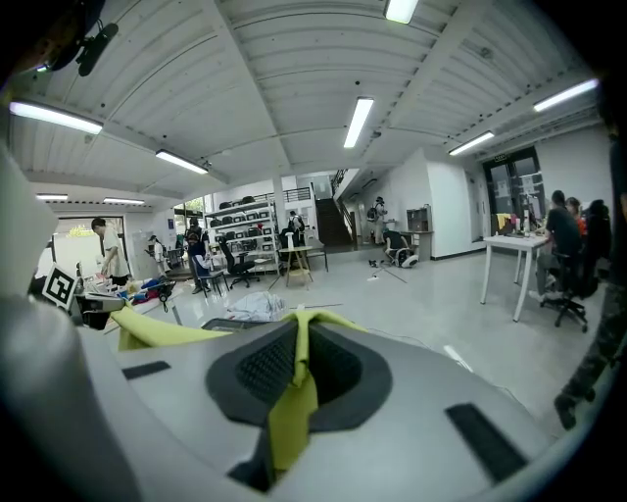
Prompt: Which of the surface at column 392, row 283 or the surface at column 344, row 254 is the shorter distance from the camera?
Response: the surface at column 392, row 283

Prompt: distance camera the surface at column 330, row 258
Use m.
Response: 3.95m

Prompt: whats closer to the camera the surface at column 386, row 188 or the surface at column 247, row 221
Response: the surface at column 247, row 221

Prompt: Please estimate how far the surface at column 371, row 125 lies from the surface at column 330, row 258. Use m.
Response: 3.16m

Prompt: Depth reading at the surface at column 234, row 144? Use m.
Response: 2.25m

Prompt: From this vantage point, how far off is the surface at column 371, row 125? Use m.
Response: 2.05m

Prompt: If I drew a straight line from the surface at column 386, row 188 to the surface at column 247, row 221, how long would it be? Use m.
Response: 4.47m

